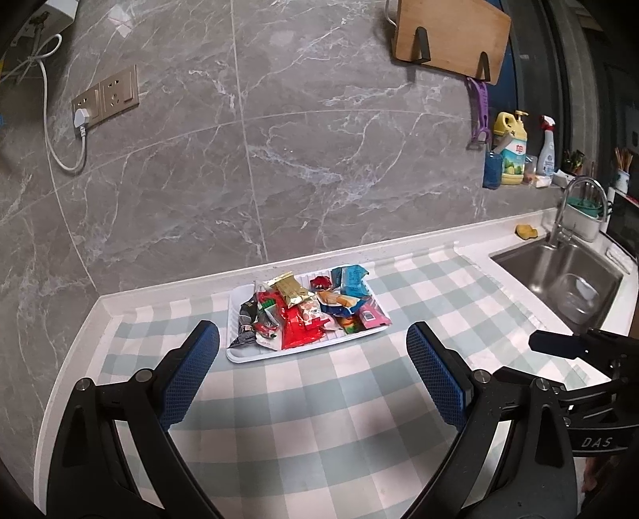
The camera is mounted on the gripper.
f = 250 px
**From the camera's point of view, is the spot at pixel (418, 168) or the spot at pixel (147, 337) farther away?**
The spot at pixel (418, 168) is the more distant one.

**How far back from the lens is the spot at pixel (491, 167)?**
536 mm or so.

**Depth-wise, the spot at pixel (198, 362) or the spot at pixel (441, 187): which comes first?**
That would be the spot at pixel (198, 362).

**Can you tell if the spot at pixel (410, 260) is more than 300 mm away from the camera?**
Yes.

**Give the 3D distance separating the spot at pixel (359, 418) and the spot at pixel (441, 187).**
That's roughly 533 mm.

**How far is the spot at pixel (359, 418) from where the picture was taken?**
Roughly 281 mm from the viewpoint.

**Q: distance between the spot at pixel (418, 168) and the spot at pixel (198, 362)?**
Around 556 mm, point to point.

